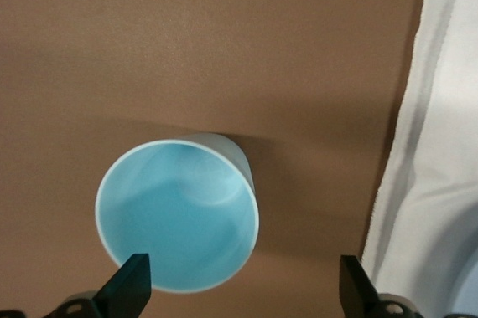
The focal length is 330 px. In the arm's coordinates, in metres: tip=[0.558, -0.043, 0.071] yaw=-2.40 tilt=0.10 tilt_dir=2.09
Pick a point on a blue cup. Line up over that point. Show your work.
Blue cup: pixel (175, 198)
Where the gripper would land: (252, 219)
Error right in the picture ~ -0.052 m
Error up in the picture ~ 0.020 m
Picture right, in the arm's axes = (cos(yaw), sin(yaw)) = (cos(-2.40), sin(-2.40)) = (-0.737, -0.675)
Picture up, in the arm's axes = (-sin(yaw), cos(yaw)) = (0.675, -0.737)
Move = error right * picture right + error up * picture up = -0.052 * (-0.737, -0.675) + 0.020 * (0.675, -0.737) = (0.052, 0.020) m
Goal = tip + move = (0.558, -0.043) + (0.052, 0.020) = (0.610, -0.023) m
Length of the move = sqrt(0.052**2 + 0.020**2) = 0.056 m
Lined up to begin with (within 0.02 m)? 0.056 >= 0.02, so no
